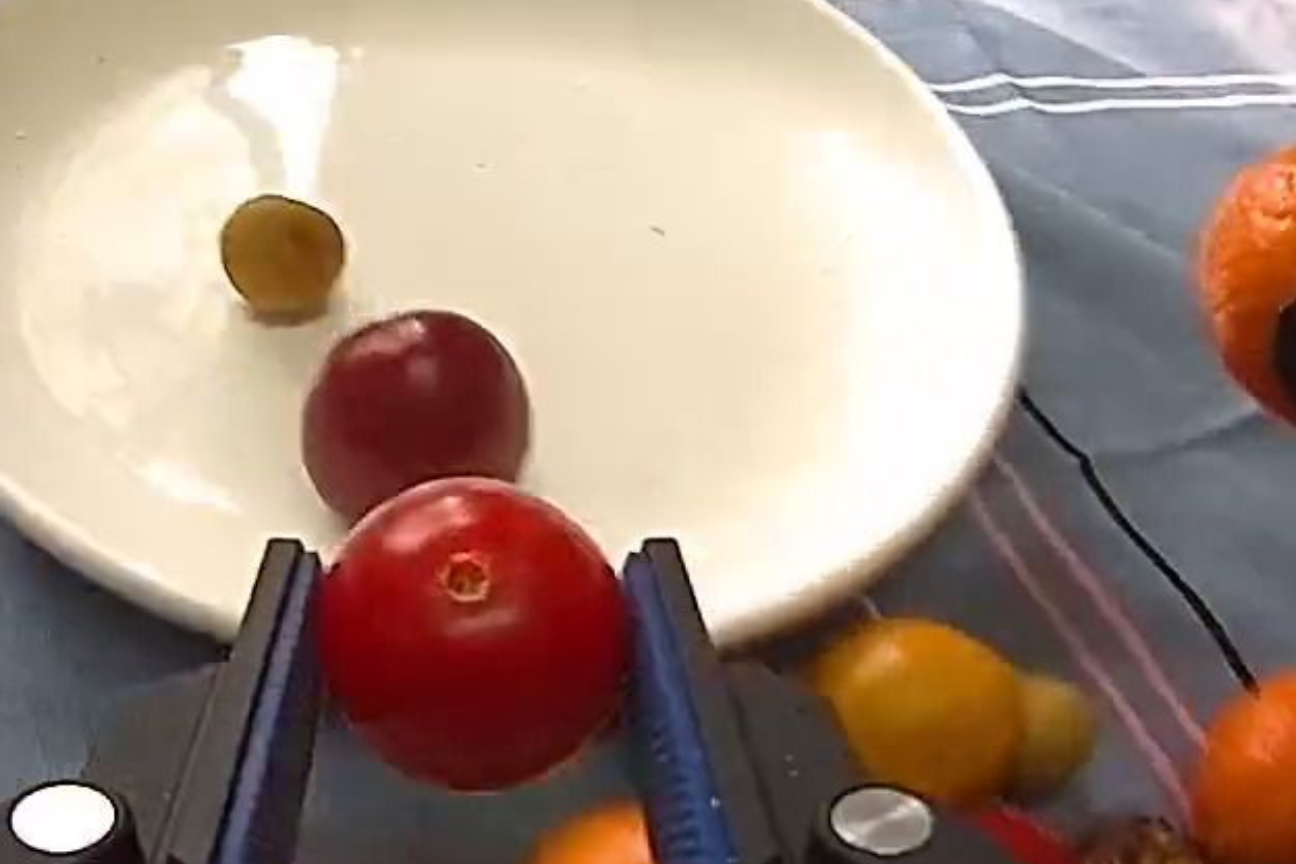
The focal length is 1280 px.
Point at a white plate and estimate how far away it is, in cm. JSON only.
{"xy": [692, 129], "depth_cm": 33.6}
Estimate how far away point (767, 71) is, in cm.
34.2
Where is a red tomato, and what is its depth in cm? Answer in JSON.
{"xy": [474, 632], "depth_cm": 10.4}
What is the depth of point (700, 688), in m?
0.096
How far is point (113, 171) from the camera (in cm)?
30.0
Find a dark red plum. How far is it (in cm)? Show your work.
Position in the image: (416, 403)
Endpoints: (299, 438), (525, 380)
Apparent size = √((525 − 299)² + (438 − 380)²) = 233 px
Actual size ≈ 4.1 cm
Depth = focal length × actual size / apparent size = 1280 × 4.1 / 233 = 22.5 cm
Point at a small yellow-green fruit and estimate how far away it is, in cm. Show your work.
Position in the image: (281, 254)
Endpoints: (219, 234), (340, 286)
Apparent size = √((340 − 219)² + (286 − 234)²) = 132 px
Actual size ≈ 2.7 cm
Depth = focal length × actual size / apparent size = 1280 × 2.7 / 132 = 26.2 cm
